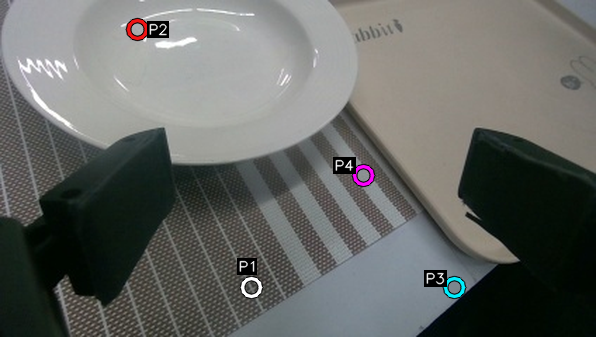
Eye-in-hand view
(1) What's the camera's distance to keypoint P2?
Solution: 0.223 m
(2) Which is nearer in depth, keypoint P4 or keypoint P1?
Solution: keypoint P1
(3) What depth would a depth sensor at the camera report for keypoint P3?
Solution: 0.181 m
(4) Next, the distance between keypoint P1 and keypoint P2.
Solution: 0.200 m
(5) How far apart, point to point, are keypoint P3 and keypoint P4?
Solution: 0.086 m
